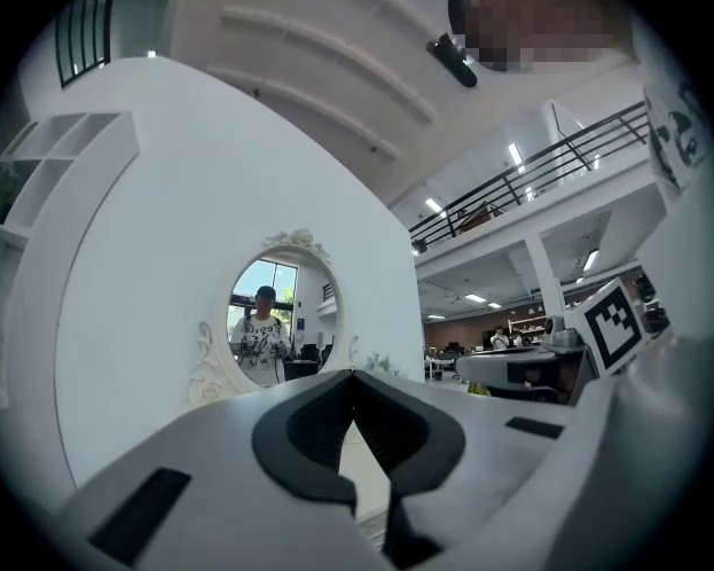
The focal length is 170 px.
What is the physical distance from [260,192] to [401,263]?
94.1 cm

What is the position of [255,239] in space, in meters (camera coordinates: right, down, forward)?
(-0.411, -0.189, 0.625)

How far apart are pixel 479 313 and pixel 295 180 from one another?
6.198 metres

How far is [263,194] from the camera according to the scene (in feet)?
2.251

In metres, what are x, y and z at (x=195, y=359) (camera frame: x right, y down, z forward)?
(-0.526, 0.242, 0.411)

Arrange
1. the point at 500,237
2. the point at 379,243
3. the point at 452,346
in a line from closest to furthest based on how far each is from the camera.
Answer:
the point at 379,243, the point at 500,237, the point at 452,346

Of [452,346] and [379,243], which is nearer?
[379,243]

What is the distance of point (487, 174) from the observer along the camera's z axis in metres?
3.358

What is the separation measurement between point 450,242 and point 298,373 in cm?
287.7

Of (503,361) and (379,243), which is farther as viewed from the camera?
(379,243)

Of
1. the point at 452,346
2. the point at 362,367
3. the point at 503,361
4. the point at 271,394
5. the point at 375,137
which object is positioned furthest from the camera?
the point at 452,346

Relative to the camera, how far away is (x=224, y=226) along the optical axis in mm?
562

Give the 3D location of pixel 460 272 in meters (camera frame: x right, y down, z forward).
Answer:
(1.907, -0.247, 2.948)

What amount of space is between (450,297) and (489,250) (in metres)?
2.282

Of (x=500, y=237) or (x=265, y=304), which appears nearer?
(x=265, y=304)

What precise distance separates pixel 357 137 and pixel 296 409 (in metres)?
4.721

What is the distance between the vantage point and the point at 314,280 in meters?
0.770

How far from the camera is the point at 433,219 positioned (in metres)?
3.403

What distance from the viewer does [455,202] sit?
2.806 m

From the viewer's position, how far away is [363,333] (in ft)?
2.691

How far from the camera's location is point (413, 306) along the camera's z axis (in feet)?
3.679

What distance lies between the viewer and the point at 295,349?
654mm

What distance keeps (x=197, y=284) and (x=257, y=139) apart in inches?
34.47
